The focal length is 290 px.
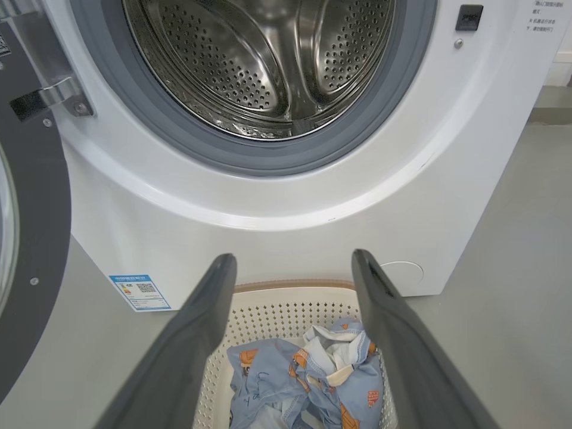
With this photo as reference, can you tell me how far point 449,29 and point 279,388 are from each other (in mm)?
447

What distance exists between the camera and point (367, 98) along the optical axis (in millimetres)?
312

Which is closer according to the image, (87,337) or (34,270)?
(34,270)

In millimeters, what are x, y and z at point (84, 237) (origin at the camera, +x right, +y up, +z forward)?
(-274, -31, 408)

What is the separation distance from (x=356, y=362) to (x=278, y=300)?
14.2 cm

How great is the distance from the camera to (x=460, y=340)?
47.1 centimetres

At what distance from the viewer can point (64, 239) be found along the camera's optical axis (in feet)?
0.967

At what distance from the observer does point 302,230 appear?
40.5 centimetres

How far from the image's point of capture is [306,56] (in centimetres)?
56.2

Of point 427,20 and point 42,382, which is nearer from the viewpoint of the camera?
point 427,20

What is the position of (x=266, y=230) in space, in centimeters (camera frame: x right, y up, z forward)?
(-2.6, -2.3, 40.6)

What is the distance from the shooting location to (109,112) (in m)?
0.310

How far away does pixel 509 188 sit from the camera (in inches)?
29.46

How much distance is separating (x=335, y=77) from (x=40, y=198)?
0.535 m

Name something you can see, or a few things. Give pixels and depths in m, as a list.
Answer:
- clothes (302,376): 0.397 m

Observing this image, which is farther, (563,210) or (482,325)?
(563,210)

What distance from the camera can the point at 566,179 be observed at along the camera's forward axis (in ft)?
2.502

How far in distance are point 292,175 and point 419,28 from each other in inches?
8.03
